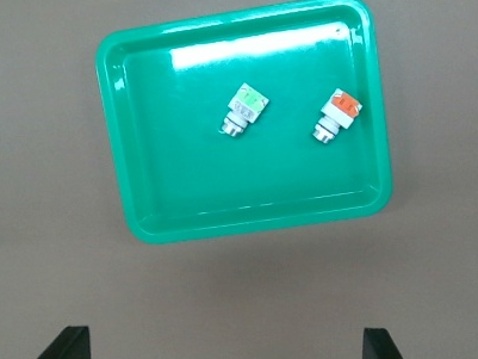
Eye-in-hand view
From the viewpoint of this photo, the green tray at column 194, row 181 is 60 centimetres away.
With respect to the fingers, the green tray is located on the left.
